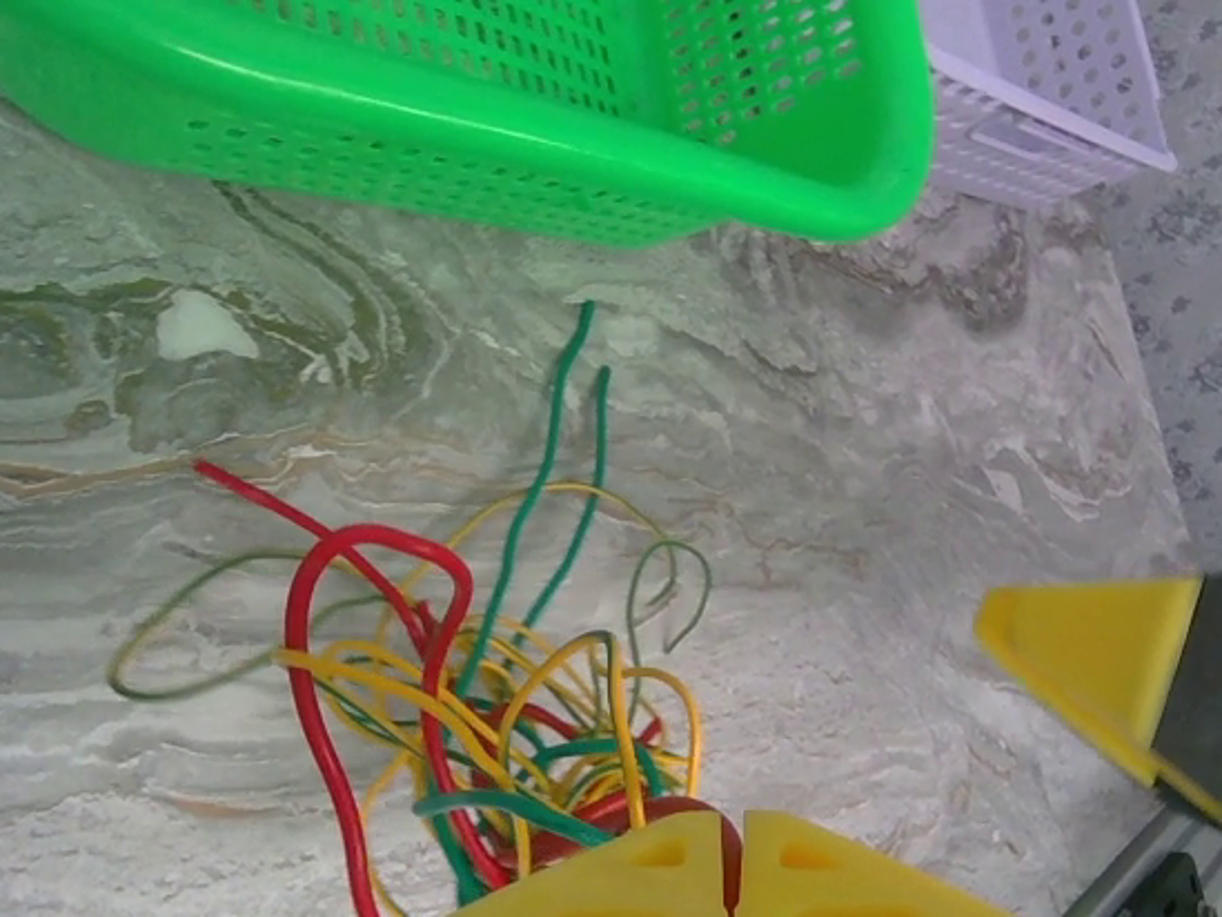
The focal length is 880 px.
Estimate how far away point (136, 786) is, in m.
0.184
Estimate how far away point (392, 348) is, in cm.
24.1
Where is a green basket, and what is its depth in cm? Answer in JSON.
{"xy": [595, 121], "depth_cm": 17.5}
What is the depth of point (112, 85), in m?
0.158
